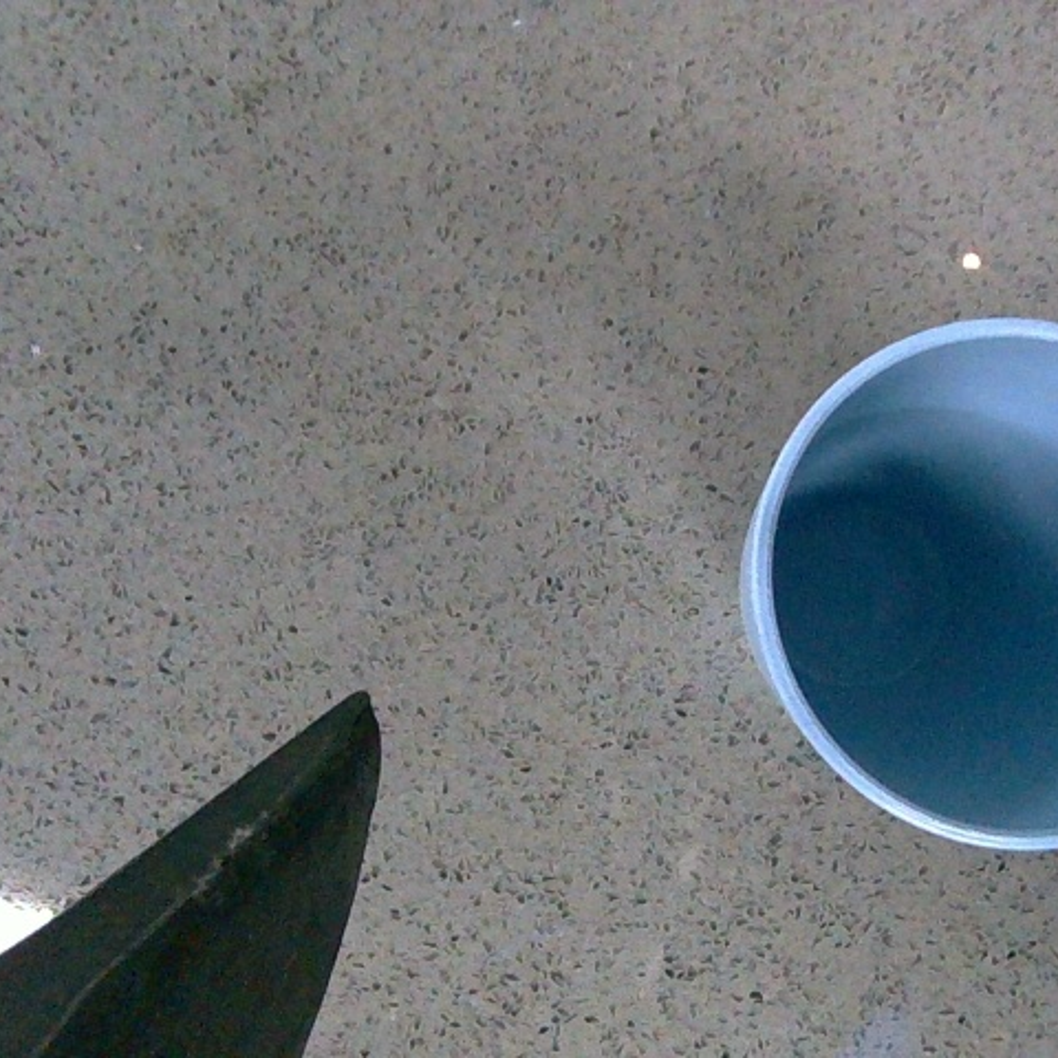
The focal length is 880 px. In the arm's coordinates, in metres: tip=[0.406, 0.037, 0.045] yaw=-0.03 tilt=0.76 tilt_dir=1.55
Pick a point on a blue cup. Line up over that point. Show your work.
Blue cup: at (1012, 534)
Spot straight below the gripper: (682, 744)
Gap right in the picture ≈ 0.071 m
Gap up in the picture ≈ 0.046 m
Picture right, in the arm's axes = (cos(yaw), sin(yaw)) = (cos(-0.03), sin(-0.03)) = (1.000, -0.030)
Picture up, in the arm's axes = (-sin(yaw), cos(yaw)) = (0.030, 1.000)
Move = gap right × picture right + gap up × picture up = 0.071 × (1.000, -0.030) + 0.046 × (0.030, 1.000) = (0.072, 0.044) m
Goal = tip + move = (0.406, 0.037) + (0.072, 0.044) = (0.478, 0.081) m
Distance to move = √(0.072² + 0.044²) = 0.084 m
Lined up before moving (within 0.02 m)? 0.084 ≥ 0.02, so no
